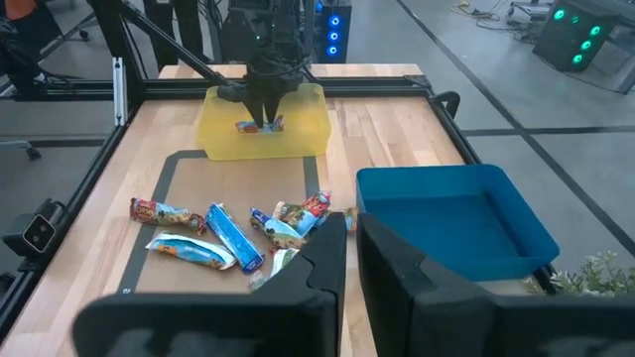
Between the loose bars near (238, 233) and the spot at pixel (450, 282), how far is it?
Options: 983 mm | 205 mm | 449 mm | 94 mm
449 mm
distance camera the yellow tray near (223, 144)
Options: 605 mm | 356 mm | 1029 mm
605 mm
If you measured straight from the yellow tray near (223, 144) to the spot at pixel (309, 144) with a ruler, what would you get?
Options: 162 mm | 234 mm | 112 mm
162 mm
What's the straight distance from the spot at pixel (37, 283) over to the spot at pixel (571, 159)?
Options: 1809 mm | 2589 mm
2589 mm
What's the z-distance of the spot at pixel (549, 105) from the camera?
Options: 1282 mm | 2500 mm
2500 mm
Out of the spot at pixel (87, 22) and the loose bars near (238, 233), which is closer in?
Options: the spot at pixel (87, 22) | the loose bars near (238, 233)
the loose bars near (238, 233)
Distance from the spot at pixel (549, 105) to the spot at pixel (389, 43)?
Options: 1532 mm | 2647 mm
1532 mm
